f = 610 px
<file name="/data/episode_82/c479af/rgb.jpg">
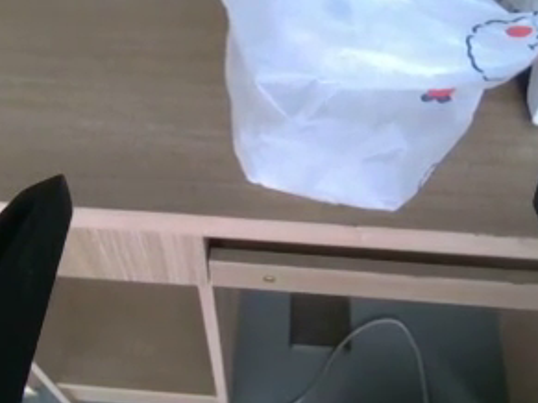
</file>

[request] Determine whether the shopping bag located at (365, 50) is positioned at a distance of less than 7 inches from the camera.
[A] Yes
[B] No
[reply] [B] No
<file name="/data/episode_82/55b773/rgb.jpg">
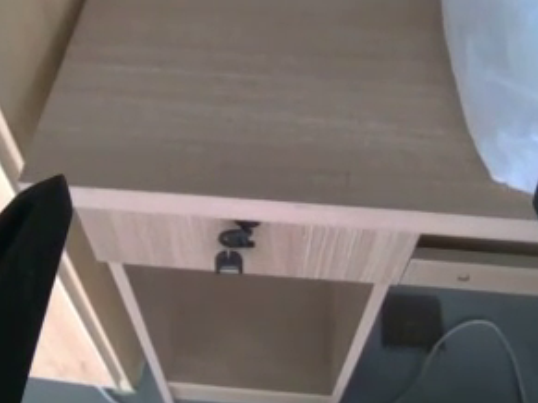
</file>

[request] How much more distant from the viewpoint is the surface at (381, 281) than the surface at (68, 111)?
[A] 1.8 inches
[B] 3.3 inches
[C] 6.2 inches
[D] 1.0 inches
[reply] [B] 3.3 inches
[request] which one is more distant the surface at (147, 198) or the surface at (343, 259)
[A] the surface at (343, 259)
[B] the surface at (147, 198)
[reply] [A] the surface at (343, 259)
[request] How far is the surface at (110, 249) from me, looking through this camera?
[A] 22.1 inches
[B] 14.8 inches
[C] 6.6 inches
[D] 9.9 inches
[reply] [A] 22.1 inches
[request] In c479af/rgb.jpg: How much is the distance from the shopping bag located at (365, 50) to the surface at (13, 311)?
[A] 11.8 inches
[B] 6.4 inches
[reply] [A] 11.8 inches
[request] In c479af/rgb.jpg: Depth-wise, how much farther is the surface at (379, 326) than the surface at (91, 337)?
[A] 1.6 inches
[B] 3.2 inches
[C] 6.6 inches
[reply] [C] 6.6 inches
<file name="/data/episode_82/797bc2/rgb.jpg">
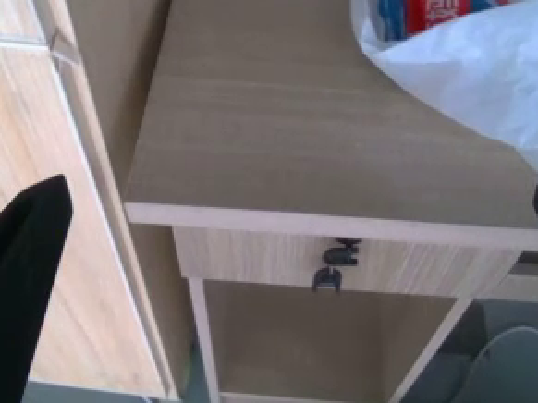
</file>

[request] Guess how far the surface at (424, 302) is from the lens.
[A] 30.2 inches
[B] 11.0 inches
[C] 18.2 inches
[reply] [A] 30.2 inches
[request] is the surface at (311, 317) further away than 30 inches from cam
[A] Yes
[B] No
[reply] [A] Yes
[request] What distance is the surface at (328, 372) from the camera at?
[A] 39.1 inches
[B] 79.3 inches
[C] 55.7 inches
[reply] [A] 39.1 inches
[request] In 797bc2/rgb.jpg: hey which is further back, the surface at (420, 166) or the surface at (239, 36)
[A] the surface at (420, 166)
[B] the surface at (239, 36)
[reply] [B] the surface at (239, 36)
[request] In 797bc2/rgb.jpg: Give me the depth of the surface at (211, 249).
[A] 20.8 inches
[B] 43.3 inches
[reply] [A] 20.8 inches
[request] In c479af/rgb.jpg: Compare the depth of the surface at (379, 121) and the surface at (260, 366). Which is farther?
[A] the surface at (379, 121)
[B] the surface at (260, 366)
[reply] [B] the surface at (260, 366)
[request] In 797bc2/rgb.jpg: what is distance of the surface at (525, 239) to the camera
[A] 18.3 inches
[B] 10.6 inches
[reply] [A] 18.3 inches
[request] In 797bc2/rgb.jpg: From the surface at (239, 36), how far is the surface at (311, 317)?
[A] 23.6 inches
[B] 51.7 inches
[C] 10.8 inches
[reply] [A] 23.6 inches
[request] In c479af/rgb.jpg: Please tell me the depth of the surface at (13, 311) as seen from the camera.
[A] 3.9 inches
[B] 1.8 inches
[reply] [A] 3.9 inches
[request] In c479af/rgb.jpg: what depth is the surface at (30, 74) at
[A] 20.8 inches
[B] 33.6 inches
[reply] [A] 20.8 inches
